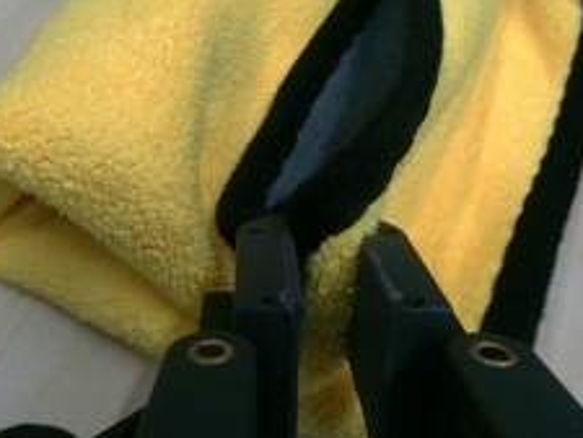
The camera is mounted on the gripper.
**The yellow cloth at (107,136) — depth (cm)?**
The camera is 9.7 centimetres from the yellow cloth at (107,136).

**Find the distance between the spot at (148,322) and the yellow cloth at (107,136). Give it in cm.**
Best guess: 3.4 centimetres.

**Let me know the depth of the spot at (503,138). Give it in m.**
Its depth is about 0.157 metres.

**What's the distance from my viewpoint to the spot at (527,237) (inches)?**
5.1 inches.

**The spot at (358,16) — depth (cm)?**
I'd estimate 15.5 centimetres.

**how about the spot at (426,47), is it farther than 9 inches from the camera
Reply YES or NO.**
NO.

